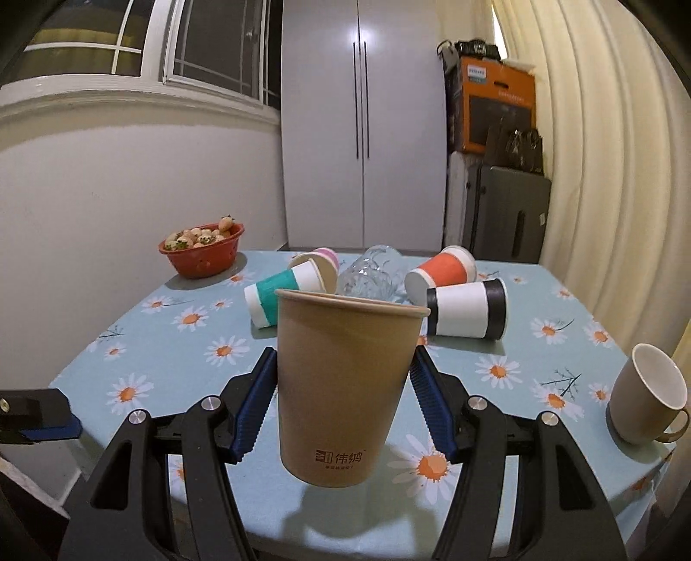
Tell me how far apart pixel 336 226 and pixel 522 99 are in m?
1.38

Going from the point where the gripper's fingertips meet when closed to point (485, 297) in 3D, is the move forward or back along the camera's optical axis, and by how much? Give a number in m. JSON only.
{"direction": "forward", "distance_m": 0.125}

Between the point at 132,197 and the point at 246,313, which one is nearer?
the point at 246,313

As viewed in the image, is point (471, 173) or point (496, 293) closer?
point (496, 293)

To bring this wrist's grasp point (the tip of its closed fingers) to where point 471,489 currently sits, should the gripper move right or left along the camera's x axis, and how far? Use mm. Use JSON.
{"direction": "right", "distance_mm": 28}

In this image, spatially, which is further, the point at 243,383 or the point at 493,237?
the point at 493,237

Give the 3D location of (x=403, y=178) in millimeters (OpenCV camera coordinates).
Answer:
(364, -646, 1452)

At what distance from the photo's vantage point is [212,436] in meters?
0.06

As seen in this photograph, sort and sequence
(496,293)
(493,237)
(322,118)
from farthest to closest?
(322,118) → (493,237) → (496,293)

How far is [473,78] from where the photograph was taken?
0.88 metres

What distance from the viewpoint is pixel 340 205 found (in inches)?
62.66

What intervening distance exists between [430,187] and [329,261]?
4.440 feet

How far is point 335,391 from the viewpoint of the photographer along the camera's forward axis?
90 mm

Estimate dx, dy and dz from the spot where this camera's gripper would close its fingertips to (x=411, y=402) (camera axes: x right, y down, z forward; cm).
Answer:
(6.1, 6.6, 8.5)

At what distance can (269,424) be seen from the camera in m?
0.20

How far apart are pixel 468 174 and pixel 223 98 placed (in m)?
1.22

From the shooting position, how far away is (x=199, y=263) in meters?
0.43

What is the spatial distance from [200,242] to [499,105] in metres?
1.42

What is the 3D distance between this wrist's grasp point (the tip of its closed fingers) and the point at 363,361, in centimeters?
4.2

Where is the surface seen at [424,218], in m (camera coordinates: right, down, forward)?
(0.508, -0.420, 1.540)

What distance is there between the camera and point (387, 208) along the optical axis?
1.55 metres

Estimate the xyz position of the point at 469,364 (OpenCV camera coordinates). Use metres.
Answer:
(0.135, 0.082, 0.250)

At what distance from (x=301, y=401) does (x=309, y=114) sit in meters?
1.67

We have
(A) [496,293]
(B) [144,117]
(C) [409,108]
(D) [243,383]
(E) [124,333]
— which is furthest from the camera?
(C) [409,108]

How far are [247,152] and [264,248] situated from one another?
57.1 centimetres

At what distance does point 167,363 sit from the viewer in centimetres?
25.4

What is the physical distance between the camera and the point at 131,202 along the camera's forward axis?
1.797 ft
